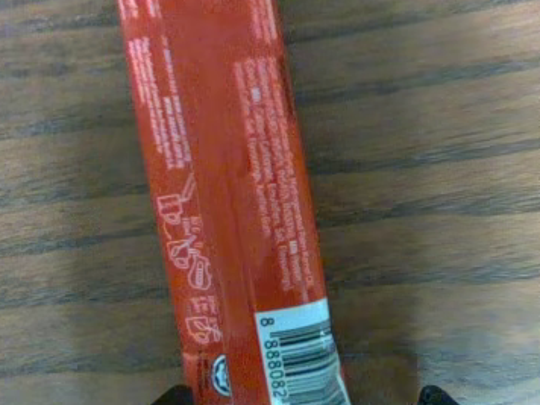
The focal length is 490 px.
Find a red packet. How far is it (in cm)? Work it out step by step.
Pixel: (199, 15)
Opposite edges: (162, 237), (311, 208)
Apparent span = √((311 − 162)² + (237 − 208)²) = 152 px
Physical span ≈ 2.6 cm
Depth = focal length × physical span / apparent span = 490 × 2.6 / 152 = 8.4 cm
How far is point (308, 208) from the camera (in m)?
0.085
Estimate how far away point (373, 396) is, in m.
0.102
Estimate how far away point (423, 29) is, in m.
0.096
